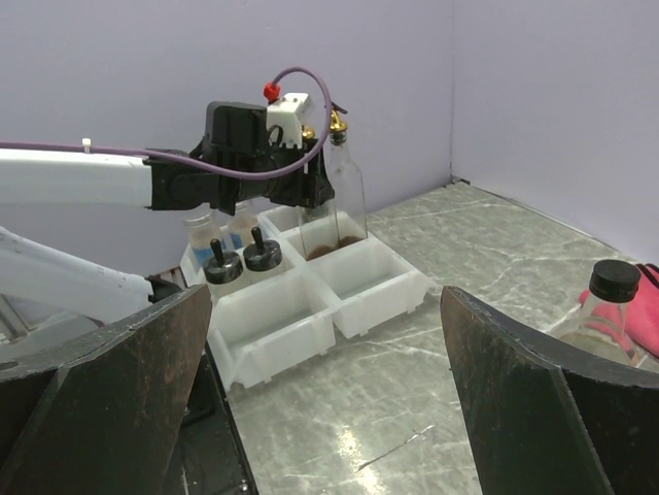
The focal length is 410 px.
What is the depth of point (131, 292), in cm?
50.4
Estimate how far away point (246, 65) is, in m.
0.743
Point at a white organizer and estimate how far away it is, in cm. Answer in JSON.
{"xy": [264, 348], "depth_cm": 53.8}
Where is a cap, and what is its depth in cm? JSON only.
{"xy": [614, 278], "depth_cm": 30.3}
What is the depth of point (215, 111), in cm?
44.4
